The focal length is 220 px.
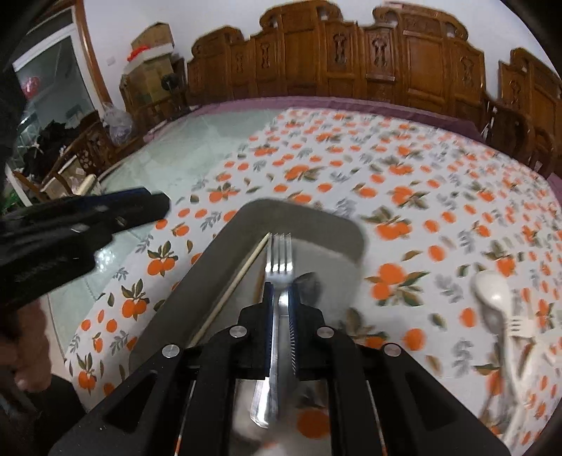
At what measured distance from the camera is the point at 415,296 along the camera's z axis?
0.17m

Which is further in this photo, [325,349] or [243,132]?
[243,132]

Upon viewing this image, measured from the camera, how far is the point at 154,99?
127.3 cm

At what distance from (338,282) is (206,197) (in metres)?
0.24

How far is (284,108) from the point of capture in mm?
948

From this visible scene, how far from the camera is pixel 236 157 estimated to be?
0.40 m

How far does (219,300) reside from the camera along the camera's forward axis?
204 millimetres

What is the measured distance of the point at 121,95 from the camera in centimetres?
126.5

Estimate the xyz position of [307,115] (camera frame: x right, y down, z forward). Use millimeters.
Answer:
(73, -324, 509)

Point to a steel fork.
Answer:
(279,259)

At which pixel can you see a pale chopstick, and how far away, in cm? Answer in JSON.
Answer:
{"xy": [239, 277], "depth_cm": 21.6}

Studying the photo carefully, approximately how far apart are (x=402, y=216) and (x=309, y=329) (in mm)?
213

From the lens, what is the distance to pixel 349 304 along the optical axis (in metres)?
0.18

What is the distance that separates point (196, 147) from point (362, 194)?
1.463 ft

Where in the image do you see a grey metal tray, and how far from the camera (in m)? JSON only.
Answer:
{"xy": [218, 280], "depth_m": 0.203}

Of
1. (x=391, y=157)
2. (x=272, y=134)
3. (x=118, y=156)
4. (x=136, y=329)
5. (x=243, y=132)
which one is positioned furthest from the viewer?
(x=118, y=156)

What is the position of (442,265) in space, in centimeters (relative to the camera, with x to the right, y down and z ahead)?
(17.3, 3.0, 18.1)

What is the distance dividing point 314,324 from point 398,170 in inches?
11.99

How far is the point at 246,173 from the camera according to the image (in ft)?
1.16

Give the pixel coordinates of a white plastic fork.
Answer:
(520,324)

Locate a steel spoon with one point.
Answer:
[308, 284]

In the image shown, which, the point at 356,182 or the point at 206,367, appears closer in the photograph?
the point at 206,367

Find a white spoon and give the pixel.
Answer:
[491,290]
